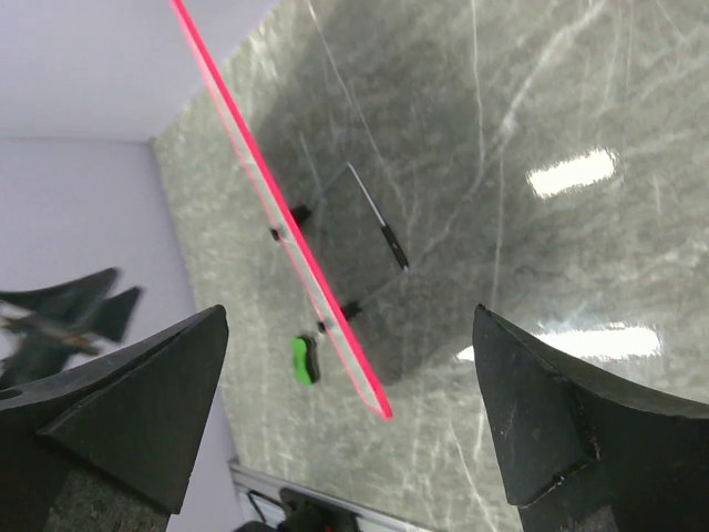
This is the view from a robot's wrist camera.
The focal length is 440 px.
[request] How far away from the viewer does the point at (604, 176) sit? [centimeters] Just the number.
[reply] 34
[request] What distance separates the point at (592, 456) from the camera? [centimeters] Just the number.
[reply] 7
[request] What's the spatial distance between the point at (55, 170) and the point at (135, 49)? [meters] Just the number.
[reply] 0.36
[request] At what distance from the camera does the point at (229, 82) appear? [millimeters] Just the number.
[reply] 668
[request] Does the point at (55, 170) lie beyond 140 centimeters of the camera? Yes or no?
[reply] no
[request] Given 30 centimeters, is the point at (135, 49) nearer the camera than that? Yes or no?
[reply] no
